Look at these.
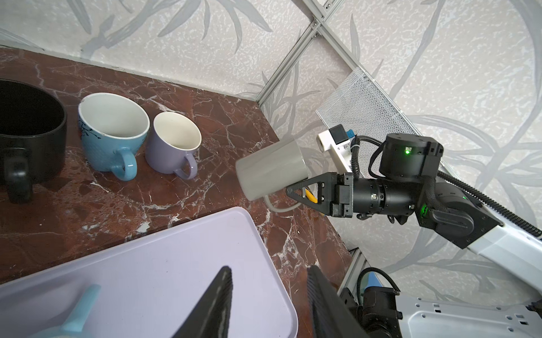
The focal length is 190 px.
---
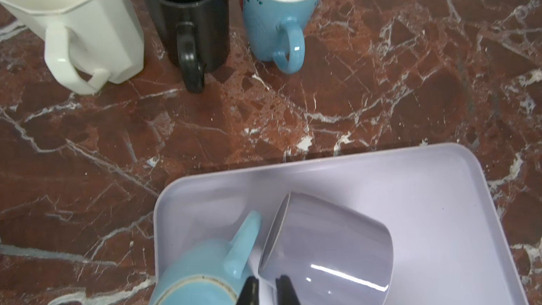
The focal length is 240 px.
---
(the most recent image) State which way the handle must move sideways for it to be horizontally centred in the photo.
Right

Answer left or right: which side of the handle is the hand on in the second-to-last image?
Right

